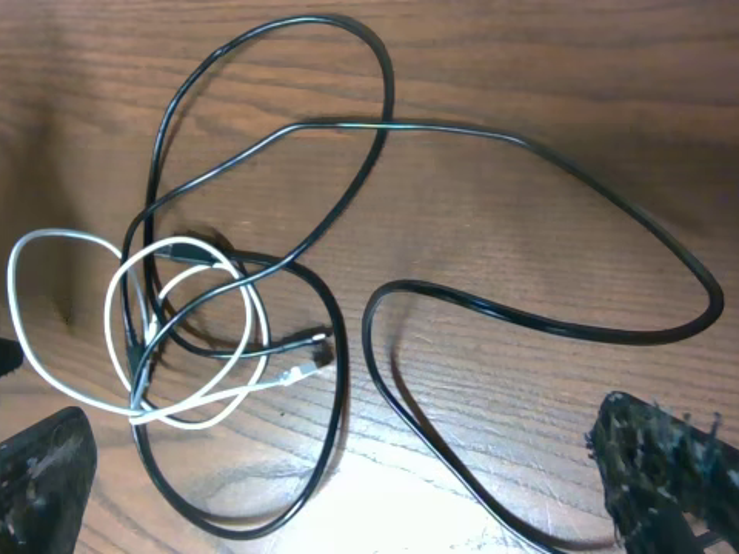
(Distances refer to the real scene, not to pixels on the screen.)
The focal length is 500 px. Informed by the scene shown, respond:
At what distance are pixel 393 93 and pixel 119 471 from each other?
0.926 ft

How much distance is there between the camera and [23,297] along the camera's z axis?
34.1 cm

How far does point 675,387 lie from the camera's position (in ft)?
0.725

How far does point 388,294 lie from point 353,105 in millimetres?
107

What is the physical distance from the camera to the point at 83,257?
326 mm

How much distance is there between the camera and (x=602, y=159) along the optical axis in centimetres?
23.7

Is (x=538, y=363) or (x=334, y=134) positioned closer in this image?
(x=538, y=363)

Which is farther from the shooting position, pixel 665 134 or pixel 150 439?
pixel 150 439

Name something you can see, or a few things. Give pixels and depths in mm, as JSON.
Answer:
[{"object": "white coil", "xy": [74, 233], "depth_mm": 328}]

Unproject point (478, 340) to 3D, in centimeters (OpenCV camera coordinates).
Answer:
(5.2, 3.1, 24.6)

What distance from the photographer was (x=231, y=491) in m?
0.278

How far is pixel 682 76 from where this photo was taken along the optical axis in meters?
0.230

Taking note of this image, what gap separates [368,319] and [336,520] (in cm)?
10.6

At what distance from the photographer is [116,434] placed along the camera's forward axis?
306 mm

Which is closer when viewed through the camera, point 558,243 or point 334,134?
point 558,243

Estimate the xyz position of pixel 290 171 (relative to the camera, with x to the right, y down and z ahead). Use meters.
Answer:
(-0.046, -0.061, 0.285)

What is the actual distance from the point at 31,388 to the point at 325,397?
0.225 metres

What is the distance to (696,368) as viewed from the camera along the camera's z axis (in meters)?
0.219
